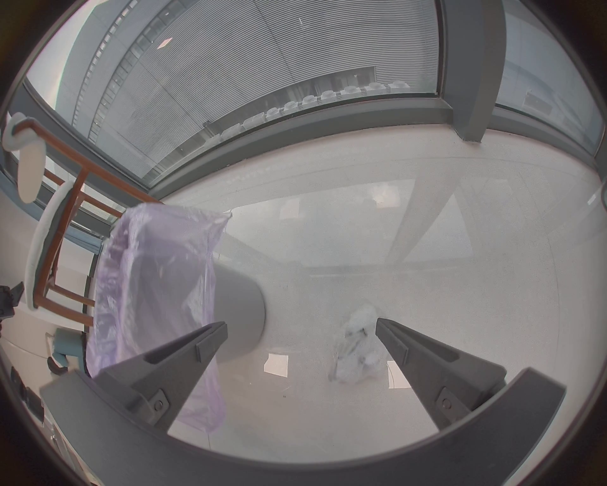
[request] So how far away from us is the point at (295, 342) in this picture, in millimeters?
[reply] It's 241 millimeters away.
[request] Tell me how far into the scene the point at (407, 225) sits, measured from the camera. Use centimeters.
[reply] Roughly 24.7 centimeters from the viewpoint.
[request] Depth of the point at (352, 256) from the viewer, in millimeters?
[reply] 262 millimeters or so.
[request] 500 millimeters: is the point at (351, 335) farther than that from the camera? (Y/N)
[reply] N.
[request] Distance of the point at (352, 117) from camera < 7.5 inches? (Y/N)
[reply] N.
